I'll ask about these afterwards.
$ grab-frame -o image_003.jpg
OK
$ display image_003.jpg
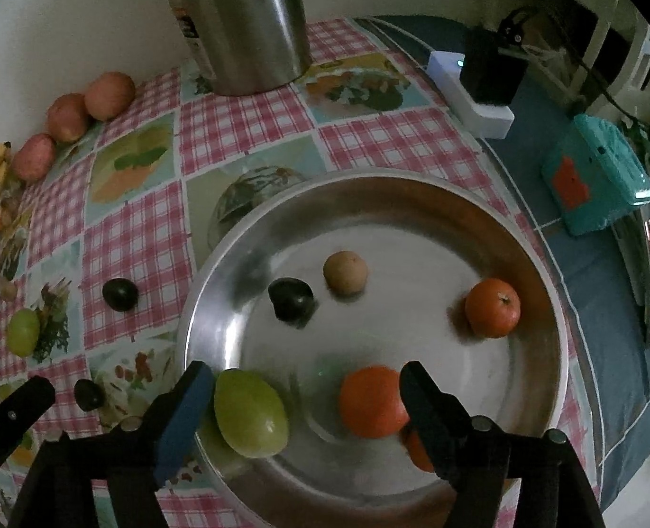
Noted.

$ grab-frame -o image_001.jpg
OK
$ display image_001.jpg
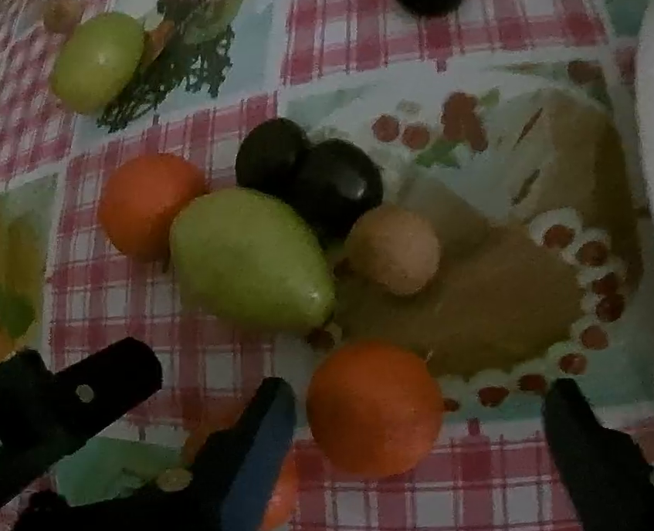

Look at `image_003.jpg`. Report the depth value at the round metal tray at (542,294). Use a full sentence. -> From where the picture was taken, the round metal tray at (542,294) is about 0.144 metres away.
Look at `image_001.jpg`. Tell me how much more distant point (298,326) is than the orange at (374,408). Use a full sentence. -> How much farther point (298,326) is than the orange at (374,408) from the camera: 0.022 metres.
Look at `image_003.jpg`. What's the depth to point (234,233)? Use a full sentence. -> The z-distance from the camera to point (234,233) is 0.165 metres.
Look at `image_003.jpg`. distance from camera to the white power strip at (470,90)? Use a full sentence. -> Measured from the camera, the white power strip at (470,90) is 0.204 metres away.
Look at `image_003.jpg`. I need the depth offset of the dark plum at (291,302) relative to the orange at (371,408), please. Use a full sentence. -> The extra depth of the dark plum at (291,302) over the orange at (371,408) is 0.036 metres.
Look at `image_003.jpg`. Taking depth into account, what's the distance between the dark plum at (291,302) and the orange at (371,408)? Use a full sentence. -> A string stretched from the dark plum at (291,302) to the orange at (371,408) would measure 0.073 metres.
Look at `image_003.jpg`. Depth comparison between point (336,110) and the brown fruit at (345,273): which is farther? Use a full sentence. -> Measured from the camera, the farther of point (336,110) and the brown fruit at (345,273) is point (336,110).
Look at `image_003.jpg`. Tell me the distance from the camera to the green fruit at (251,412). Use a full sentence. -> Relative to the camera, the green fruit at (251,412) sits at a depth of 0.129 metres.
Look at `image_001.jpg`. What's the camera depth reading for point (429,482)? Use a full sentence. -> The depth at point (429,482) is 0.127 metres.
